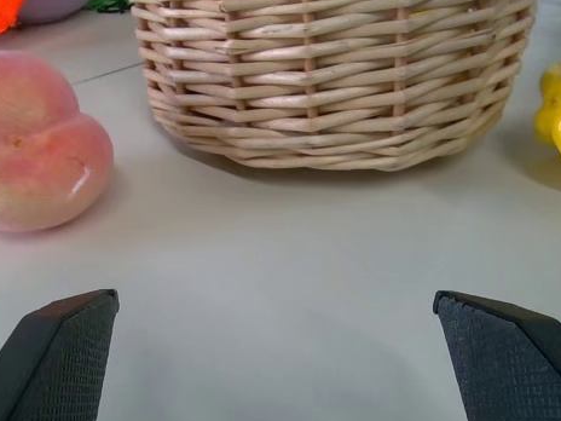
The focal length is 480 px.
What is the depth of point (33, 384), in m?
0.066
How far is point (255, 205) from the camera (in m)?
0.215
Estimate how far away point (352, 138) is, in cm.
20.5
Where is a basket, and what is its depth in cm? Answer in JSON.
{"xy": [273, 74], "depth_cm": 19.4}
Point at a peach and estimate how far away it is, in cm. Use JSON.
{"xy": [7, 150], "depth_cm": 18.1}
